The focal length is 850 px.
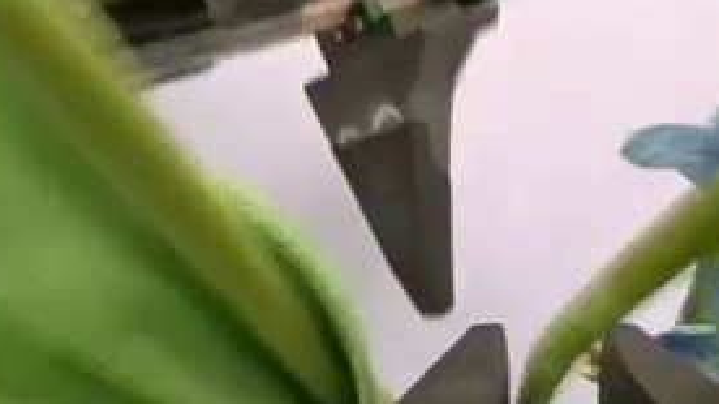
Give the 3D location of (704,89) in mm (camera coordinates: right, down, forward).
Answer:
(164, -53, 384)

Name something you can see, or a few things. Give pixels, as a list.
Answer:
- thin green stem (676, 230)

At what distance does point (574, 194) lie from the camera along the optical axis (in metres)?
0.35

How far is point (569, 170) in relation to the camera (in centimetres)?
35.5

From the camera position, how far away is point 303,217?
0.33m

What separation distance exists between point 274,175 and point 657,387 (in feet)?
0.87

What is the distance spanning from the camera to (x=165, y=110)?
346mm

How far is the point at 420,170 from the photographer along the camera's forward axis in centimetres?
22.5

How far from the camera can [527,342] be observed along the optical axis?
0.32m

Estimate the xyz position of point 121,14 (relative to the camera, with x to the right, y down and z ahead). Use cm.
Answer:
(-4.7, -3.7, 17.7)

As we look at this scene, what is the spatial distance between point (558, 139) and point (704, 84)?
8.6 cm

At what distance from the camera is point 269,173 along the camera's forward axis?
338 millimetres

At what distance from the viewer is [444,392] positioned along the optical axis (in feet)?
0.27
